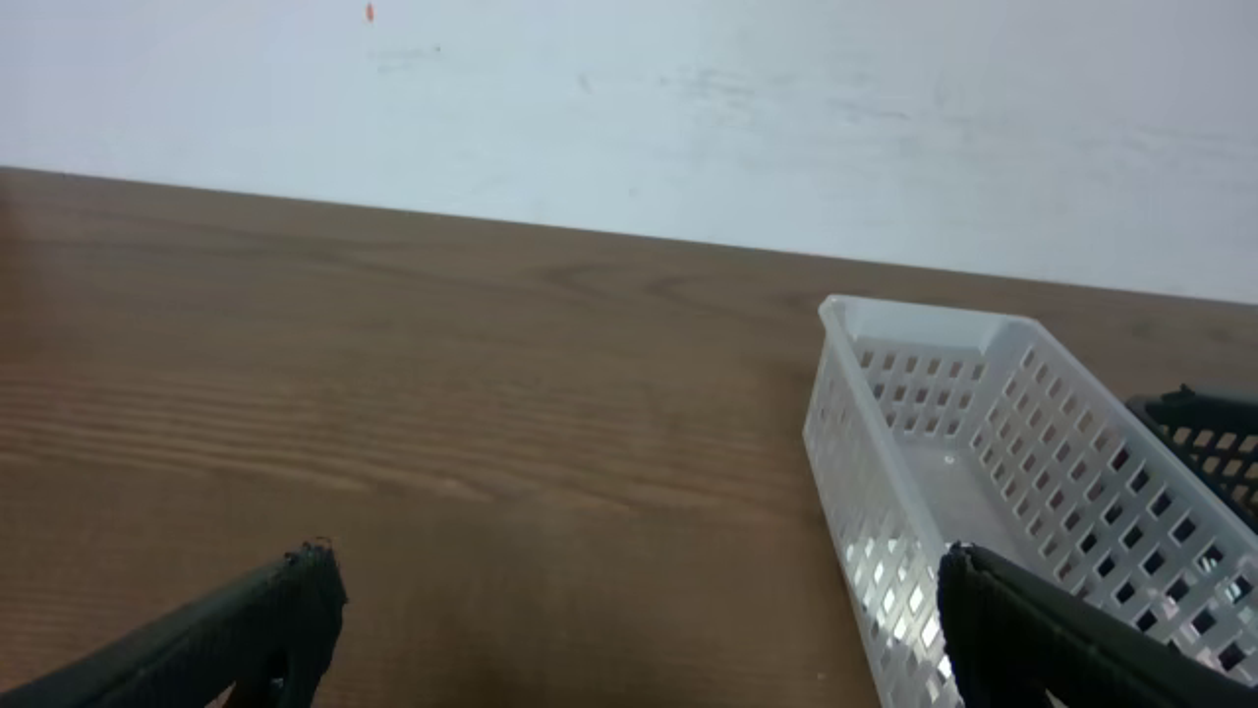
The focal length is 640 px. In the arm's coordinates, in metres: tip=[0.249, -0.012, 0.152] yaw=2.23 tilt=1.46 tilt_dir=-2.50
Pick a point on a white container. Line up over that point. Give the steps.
White container: pixel (983, 453)
Spot straight below the gripper: below the picture
Offset right in the picture ~ 0.224 m
Offset up in the picture ~ 0.221 m
Picture right, in the arm's axes = (cos(yaw), sin(yaw)) = (cos(2.23), sin(2.23)) = (-0.612, 0.790)
Picture up, in the arm's axes = (-sin(yaw), cos(yaw)) = (-0.790, -0.612)
Move = offset right * picture right + offset up * picture up = 0.224 * (-0.612, 0.790) + 0.221 * (-0.790, -0.612) = (-0.312, 0.042) m
New position = tip + move = (0.249, -0.012) + (-0.312, 0.042) = (-0.063, 0.030) m
Distance to move = sqrt((-0.312)**2 + 0.042**2) = 0.315 m
Lined up before moving (within 0.02 m)? 0.315 >= 0.02, so no
